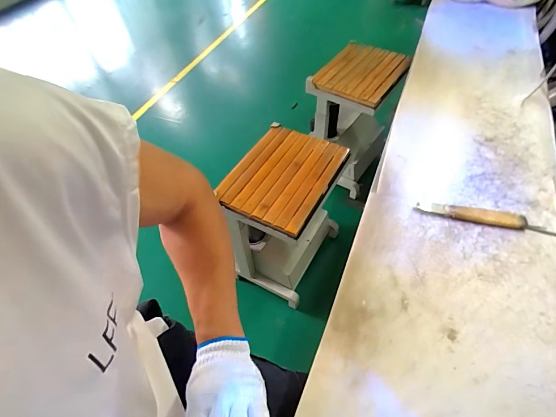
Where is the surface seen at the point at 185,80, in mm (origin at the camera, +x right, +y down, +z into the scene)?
(-612, -853, 2229)

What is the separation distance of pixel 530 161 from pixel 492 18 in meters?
0.60

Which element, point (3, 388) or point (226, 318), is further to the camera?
point (226, 318)

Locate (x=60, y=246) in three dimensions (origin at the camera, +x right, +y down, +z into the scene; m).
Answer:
(-0.162, 0.029, 0.252)

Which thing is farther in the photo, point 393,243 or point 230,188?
point 230,188

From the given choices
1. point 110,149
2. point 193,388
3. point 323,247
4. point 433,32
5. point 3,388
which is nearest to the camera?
point 3,388

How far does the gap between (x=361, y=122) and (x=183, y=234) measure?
4.166 ft

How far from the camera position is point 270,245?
1.15m

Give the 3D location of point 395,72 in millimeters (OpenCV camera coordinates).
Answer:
(461, -530, 1294)

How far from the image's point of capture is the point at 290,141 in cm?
108.7

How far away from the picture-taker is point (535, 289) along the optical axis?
1.519 ft

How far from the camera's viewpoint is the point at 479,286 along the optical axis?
1.554 feet

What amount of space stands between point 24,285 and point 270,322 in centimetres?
112.0

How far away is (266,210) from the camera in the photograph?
3.035 feet

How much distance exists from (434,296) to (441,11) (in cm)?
100.2

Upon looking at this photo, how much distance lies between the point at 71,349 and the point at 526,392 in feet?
1.57

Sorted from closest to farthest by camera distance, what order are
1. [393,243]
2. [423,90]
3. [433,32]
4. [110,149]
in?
[110,149], [393,243], [423,90], [433,32]

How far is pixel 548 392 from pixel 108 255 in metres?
0.51

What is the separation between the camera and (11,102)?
0.21m

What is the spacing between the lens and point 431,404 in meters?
0.39

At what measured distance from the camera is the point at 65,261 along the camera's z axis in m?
0.26

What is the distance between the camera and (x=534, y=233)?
518 mm

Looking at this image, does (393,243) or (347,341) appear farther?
(393,243)
